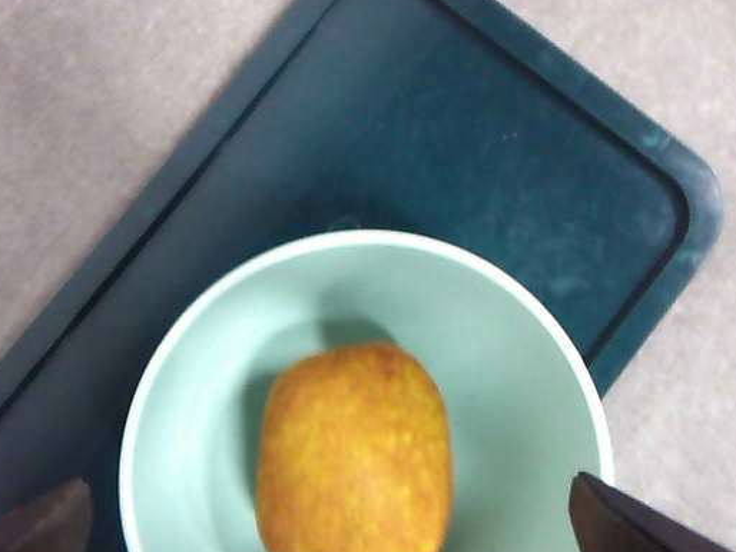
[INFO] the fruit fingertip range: 0.049 m.
